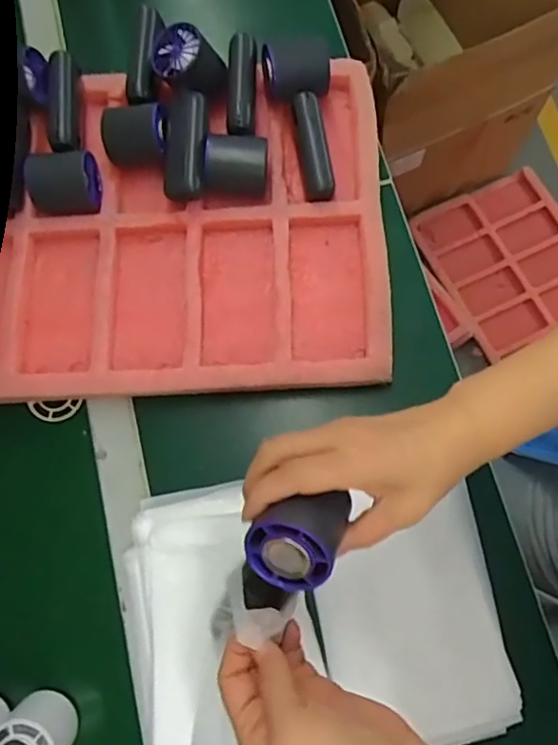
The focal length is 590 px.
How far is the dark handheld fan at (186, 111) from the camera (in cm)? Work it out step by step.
Opposite edges: (181, 22), (199, 196)
Physical size ≈ 16.5 cm
Apparent size = √((199 - 181)² + (196 - 22)²) = 175 px
Distance from the camera = focal length · physical size / apparent size = 590 · 16.5 / 175 = 55.6 cm
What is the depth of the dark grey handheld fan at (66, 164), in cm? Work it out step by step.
Opposite edges: (54, 52), (88, 214)
Physical size ≈ 16.0 cm
Apparent size = √((88 - 54)² + (214 - 52)²) = 166 px
Distance from the camera = focal length · physical size / apparent size = 590 · 16.0 / 166 = 56.9 cm
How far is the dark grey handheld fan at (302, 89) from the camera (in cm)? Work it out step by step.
Opposite edges: (302, 36), (310, 202)
Physical size ≈ 15.2 cm
Apparent size = √((310 - 302)² + (202 - 36)²) = 166 px
Distance from the camera = focal length · physical size / apparent size = 590 · 15.2 / 166 = 54.0 cm
